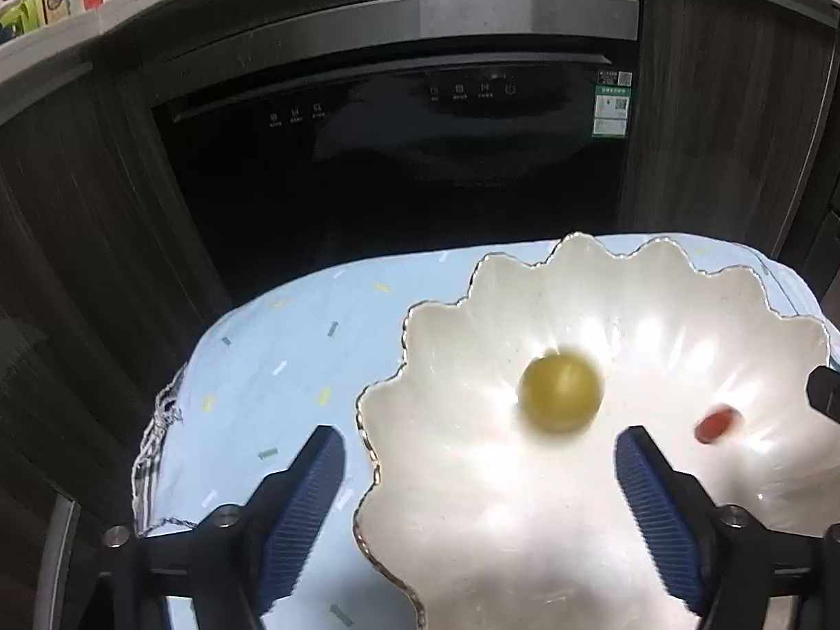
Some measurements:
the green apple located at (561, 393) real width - 4.8 cm.
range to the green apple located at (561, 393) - 22.2 cm.
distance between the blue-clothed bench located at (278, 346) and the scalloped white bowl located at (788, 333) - 37.1 cm.
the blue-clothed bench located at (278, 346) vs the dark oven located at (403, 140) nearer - The blue-clothed bench.
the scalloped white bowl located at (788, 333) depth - 22.3 cm.
